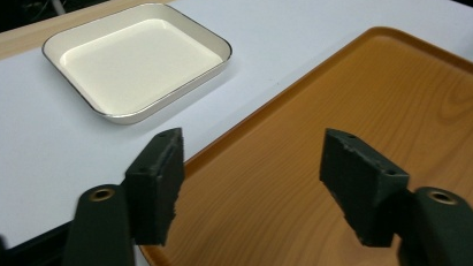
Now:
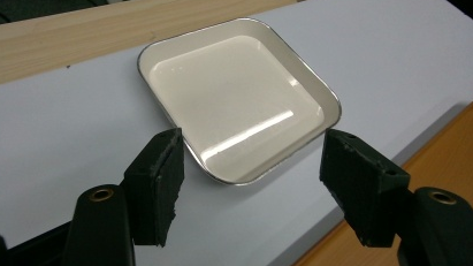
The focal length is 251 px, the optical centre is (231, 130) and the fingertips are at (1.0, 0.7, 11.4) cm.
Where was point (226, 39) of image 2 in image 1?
[134, 24]
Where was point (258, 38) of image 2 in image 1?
[164, 19]
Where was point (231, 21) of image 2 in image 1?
[135, 7]
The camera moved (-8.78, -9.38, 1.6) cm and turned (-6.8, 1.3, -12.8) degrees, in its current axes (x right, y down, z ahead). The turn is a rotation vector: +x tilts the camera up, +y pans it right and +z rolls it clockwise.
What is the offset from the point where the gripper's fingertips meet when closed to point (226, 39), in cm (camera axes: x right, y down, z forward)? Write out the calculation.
In image 1: (134, 24)
Lens distortion: small
Corrected for the turn = (134, 24) rotated by (6.8, -1.3, 12.8) degrees = (152, -36)
Shift in y = -36 − 39 = -75 px
Pixels from centre = -36 − 130 = -166 px
Depth = (focal length × move down − pixels from centre × move ahead) / shift = (251 × (-9.38) − (-166) × 1.6) / (-75) = (-2354.38 − (-265.6)) / (-75) = -2088.78 / (-75) = 27.9 cm
Right of the camera = (x − centre x) × depth / focal length = (226 − 231) × 27.9 / 251 = -0.6 cm
Down from the camera = (y − centre y) × depth / focal length = (39 − 130) × 27.9 / 251 = -10.1 cm
From the fingertips = (right, down, depth) − fingertips = (-0.6, -10.1, 27.9) − (1.0, 0.7, 11.4) = (-1.6, -10.8, 16.5) cm
Would closing now pinch that exact spot? no
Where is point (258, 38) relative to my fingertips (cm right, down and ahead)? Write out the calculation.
In image 1: (164, 19)
Lens distortion: small
Corrected for the turn = (164, 19) rotated by (6.8, -1.3, 12.8) degrees = (185, -33)
Shift in x = 185 − 258 = -73 px
Pixels from centre = 185 − 231 = -46 px
Depth = (focal length × move right − pixels from centre × move ahead) / shift = (251 × (-8.78) − (-46) × 1.6) / (-73) = (-2203.78 − (-73.6)) / (-73) = -2130.18 / (-73) = 29.2 cm
Right of the camera = (x − centre x) × depth / focal length = (258 − 231) × 29.2 / 251 = 3.1 cm
Down from the camera = (y − centre y) × depth / focal length = (38 − 130) × 29.2 / 251 = -10.7 cm
From the fingertips = (right, down, depth) − fingertips = (3.1, -10.7, 29.2) − (1.0, 0.7, 11.4) = (2.1, -11.4, 17.8) cm
Would closing now pinch that exact spot? no
